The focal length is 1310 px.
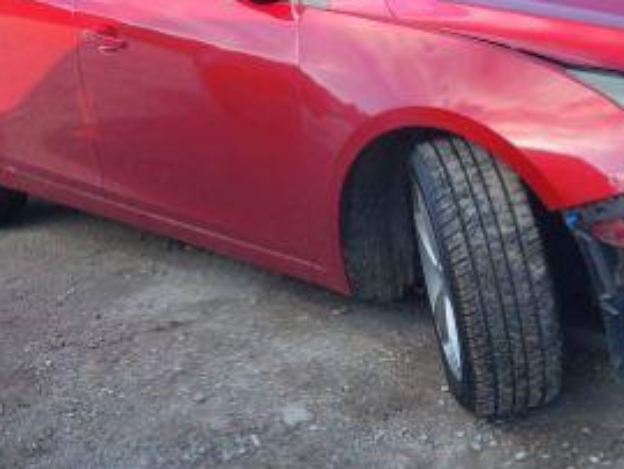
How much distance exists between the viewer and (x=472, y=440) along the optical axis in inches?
140

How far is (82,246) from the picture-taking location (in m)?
5.50

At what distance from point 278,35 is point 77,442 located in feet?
4.34

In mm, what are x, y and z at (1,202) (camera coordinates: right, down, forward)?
(-1335, -143, 5740)

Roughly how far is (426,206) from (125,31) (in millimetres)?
1453

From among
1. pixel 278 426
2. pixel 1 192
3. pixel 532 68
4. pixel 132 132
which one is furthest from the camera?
pixel 1 192

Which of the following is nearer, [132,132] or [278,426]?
[278,426]

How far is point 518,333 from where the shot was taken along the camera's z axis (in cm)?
336

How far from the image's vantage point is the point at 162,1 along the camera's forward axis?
4300 millimetres

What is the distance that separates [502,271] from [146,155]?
5.44 ft

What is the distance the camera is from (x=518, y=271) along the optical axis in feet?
10.9

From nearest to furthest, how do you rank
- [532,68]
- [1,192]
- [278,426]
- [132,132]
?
[532,68] → [278,426] → [132,132] → [1,192]

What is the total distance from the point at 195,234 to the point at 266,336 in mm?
439

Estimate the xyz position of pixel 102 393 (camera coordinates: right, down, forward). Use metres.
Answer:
(-0.65, 0.49, 4.15)

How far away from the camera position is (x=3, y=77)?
5192 millimetres

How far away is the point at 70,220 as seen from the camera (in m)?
5.86

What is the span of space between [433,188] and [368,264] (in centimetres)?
59

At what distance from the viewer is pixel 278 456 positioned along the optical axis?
143 inches

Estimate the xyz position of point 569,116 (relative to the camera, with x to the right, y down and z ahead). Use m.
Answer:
(0.63, -0.29, 3.15)

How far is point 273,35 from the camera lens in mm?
3900

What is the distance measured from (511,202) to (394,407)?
2.63 feet

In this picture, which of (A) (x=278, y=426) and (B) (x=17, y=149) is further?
(B) (x=17, y=149)

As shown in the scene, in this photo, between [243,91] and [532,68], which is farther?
[243,91]
